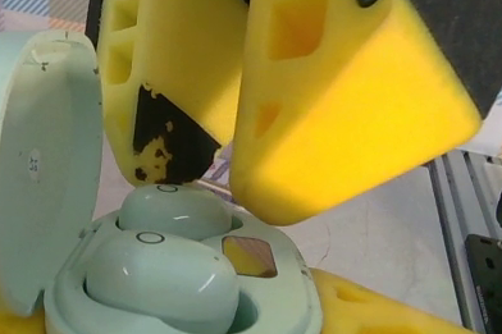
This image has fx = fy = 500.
**How far is the pale green earbud at (172, 279) to the charging case at (16, 140)?**
Roughly 1 in.

**Estimate the camera's range to the charging case at (16, 140).**
3 in.

